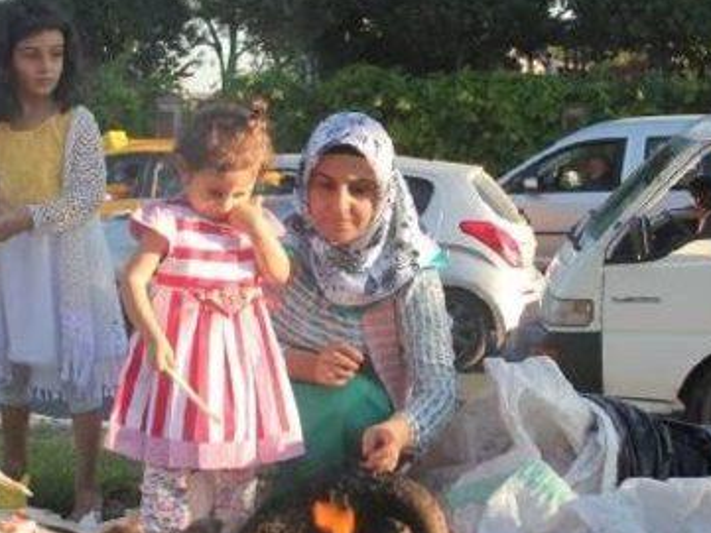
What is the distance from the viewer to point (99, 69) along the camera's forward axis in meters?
26.2

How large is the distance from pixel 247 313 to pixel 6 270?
4.96 feet

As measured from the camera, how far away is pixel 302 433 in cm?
400

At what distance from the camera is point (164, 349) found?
3.76 m

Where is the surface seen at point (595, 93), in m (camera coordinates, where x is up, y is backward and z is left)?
(2.70, -23.23, -3.73)

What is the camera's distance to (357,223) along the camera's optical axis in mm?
3872

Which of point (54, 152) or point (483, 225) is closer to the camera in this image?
point (54, 152)

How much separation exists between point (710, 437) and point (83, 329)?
219 centimetres

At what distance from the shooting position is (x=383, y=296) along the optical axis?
3949 mm

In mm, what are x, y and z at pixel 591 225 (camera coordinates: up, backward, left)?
(224, -8082, -1277)

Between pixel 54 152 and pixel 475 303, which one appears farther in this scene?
pixel 475 303

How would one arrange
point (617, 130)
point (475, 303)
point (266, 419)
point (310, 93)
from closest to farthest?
point (266, 419)
point (475, 303)
point (617, 130)
point (310, 93)

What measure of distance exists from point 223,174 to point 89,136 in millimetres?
1458

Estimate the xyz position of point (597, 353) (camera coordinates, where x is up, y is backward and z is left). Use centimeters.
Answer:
(-44, -759, -123)

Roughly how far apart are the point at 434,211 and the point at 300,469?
7385mm

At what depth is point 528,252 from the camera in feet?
37.9

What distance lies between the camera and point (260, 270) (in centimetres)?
389

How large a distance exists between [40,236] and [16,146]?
32 cm

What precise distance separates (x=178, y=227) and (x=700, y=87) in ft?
66.8

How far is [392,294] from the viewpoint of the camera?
3956mm

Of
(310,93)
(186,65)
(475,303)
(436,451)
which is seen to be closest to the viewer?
(436,451)

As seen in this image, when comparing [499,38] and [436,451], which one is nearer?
[436,451]

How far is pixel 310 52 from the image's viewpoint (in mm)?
27729
